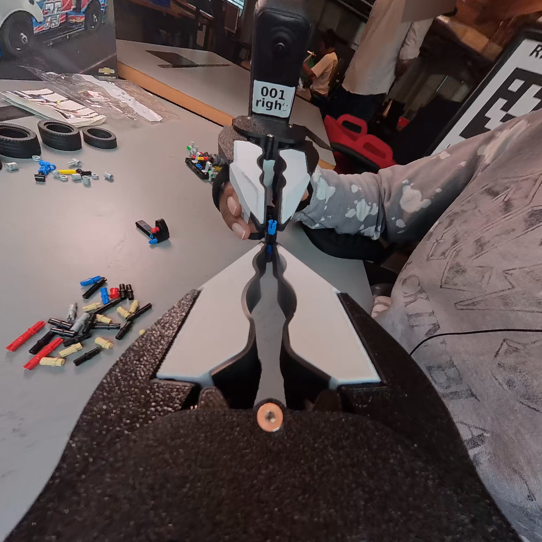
Question: Would you say point (x=56, y=61) or point (x=258, y=307) is farther from the camera?
Answer: Point (x=56, y=61)

Question: Can you tell how far point (x=272, y=179) is from the camera?
Answer: 22.9 cm

Question: Tell me how far it is between point (x=272, y=179) and point (x=56, y=61).
Answer: 54.7 cm

Question: What is the Euclidean distance between point (x=414, y=199) and point (x=94, y=54)?
Answer: 70.0 cm

Question: Based on this photo, what's the distance between point (x=258, y=307) and point (x=372, y=88)?
Answer: 199.1 cm

Question: What's the range from the camera to point (x=372, y=88)?
Answer: 157.8 cm

Question: At what distance from the camera does point (x=284, y=271) appear?
Answer: 10.8 cm

